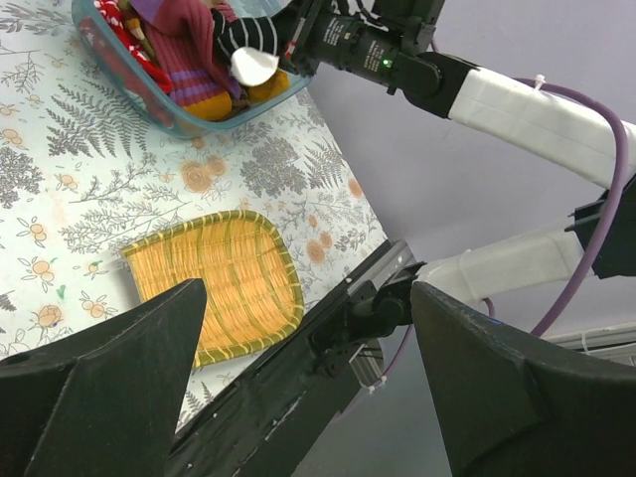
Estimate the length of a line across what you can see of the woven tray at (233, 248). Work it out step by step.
Real size ≈ 15.6 cm
Edges: (192, 221), (246, 353)
Apparent size = √((246 - 192)² + (353 - 221)²) = 143 px
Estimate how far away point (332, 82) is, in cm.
79.4
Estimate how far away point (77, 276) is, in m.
0.359
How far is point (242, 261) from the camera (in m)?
0.497
